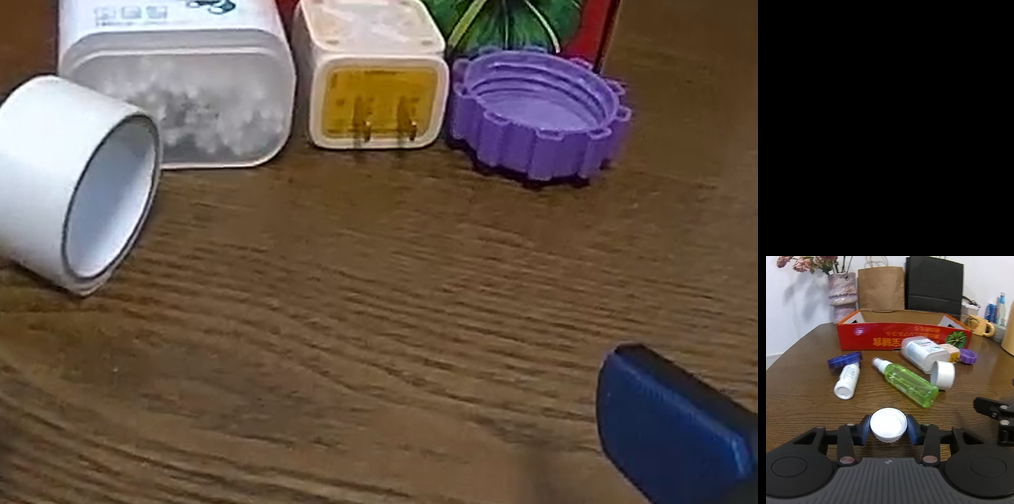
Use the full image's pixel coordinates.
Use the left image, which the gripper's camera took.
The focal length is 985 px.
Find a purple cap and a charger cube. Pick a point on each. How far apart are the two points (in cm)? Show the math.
Purple cap: at (538, 117), depth ≈ 27.3 cm
Charger cube: at (368, 72), depth ≈ 27.2 cm
Gap in the image plane ≈ 5.0 cm
Depth gap = 27.3 − 27.2 = 0.1 cm
Distance = √(gap in the image plane² + depth gap²) = √(5.0² + 0.1²) = 5.0 cm
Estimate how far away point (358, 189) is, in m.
0.271
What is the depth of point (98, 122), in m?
0.208
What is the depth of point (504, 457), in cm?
19.2
